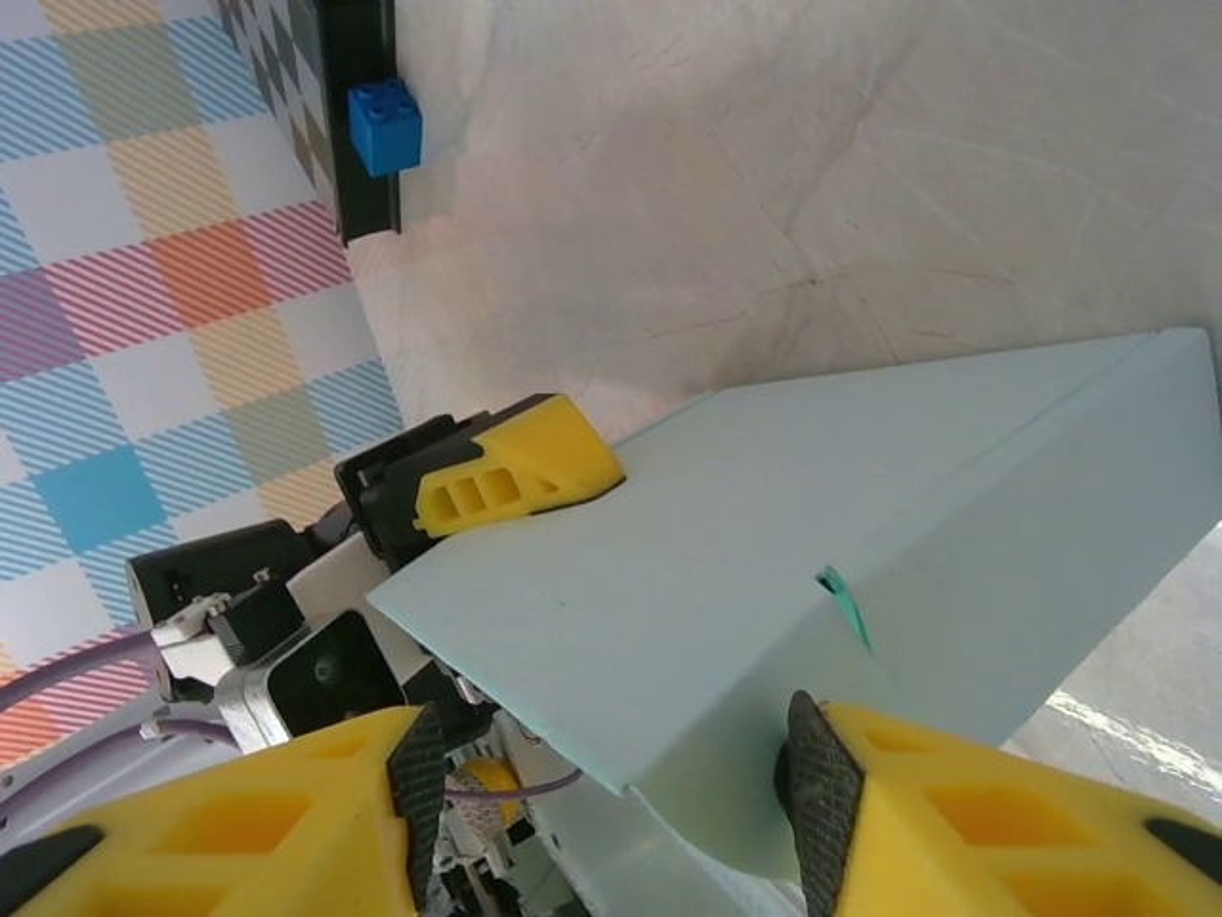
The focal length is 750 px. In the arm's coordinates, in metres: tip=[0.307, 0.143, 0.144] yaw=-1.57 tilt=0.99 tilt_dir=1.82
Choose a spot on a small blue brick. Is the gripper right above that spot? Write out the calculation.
Small blue brick: at (384, 113)
Where the gripper would land: (757, 654)
Offset right in the image ≈ -0.403 m
Offset up in the image ≈ -0.019 m (measured parallel to the ground, though from here the point appears above the landing spot)
Image right, in the arm's axes = (cos(yaw), sin(yaw)) = (cos(-1.57), sin(-1.57)) = (0.001, -1.000)
Image up, in the arm's axes = (-sin(yaw), cos(yaw)) = (1.000, 0.001)
Move = offset right × image right + offset up × image up = -0.403 × (0.001, -1.000) + (-0.019) × (1.000, 0.001) = (-0.019, 0.403) m
New position = tip + move = (0.307, 0.143) + (-0.019, 0.403) = (0.288, 0.546) m
Distance to move = √((-0.019)² + 0.403²) = 0.403 m
Lined up (within 0.02 m)? 0.403 ≥ 0.02, so no
